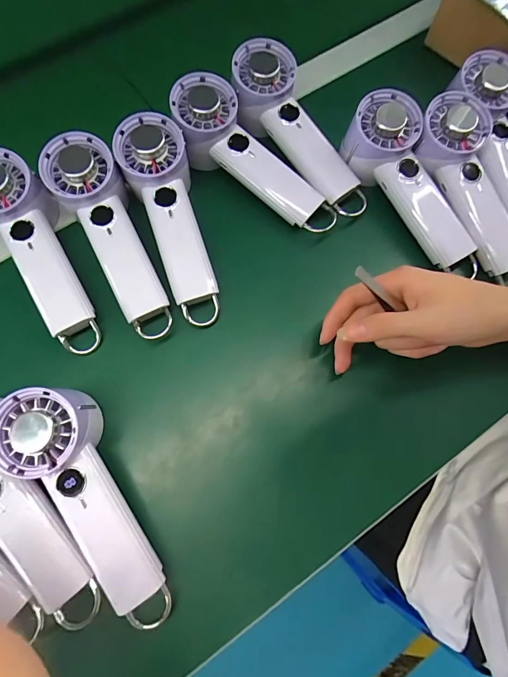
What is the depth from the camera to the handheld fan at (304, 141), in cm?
37.9
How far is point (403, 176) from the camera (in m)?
0.337
